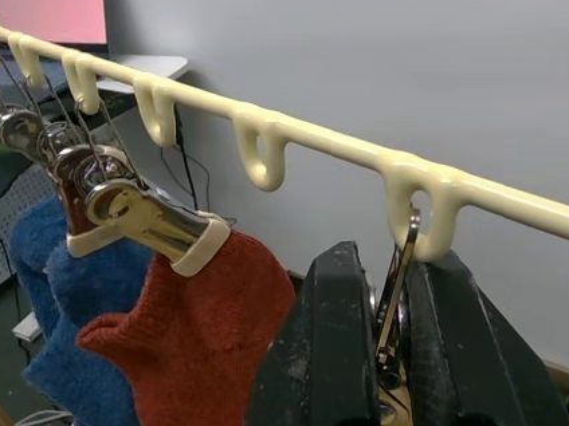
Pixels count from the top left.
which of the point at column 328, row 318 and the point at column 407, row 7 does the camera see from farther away The point at column 407, row 7
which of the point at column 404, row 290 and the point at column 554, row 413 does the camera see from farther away The point at column 404, row 290
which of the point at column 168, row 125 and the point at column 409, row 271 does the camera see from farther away The point at column 168, row 125
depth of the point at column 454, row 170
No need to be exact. 84 millimeters
